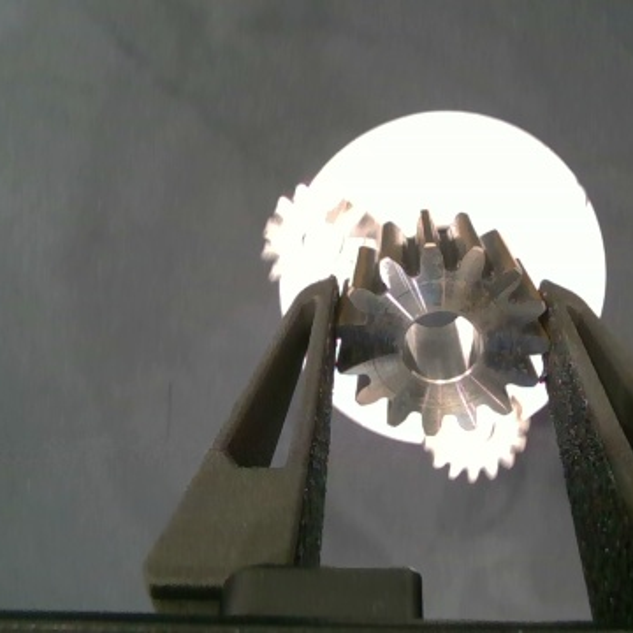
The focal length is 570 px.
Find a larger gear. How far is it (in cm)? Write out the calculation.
Pixel: (465, 359)
Opposite edges: (347, 297), (542, 352)
Size in the image = sqrt((542 - 347)**2 + (352 - 297)**2) = 203 px
Physical size ~ 4.0 cm
Distance = focal length * physical size / size in the image = 570 * 4.0 / 203 = 11.2 cm
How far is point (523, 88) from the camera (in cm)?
23.7
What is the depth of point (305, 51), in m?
0.228
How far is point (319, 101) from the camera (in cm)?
23.2
